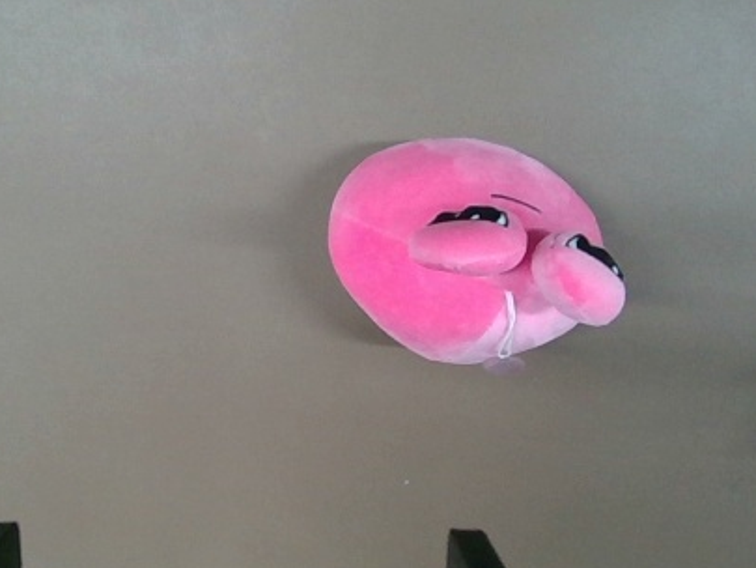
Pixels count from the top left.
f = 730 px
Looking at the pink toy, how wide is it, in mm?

168

